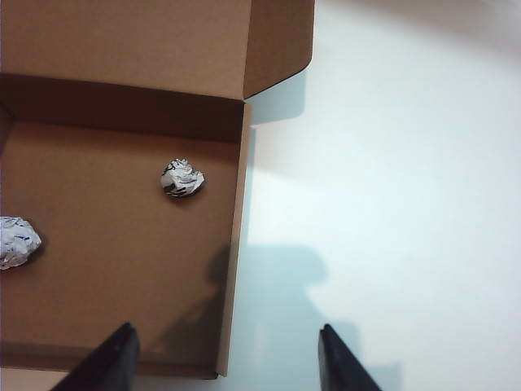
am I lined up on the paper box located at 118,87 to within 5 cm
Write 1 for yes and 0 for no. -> 0
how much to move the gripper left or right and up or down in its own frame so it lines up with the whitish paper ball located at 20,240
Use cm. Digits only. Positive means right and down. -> (-16.6, 8.2)
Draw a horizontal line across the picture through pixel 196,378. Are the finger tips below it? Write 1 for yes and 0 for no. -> 0
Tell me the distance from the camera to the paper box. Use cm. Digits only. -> 27.3
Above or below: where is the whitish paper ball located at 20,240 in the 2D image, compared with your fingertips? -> above
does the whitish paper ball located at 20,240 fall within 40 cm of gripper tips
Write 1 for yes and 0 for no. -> 1
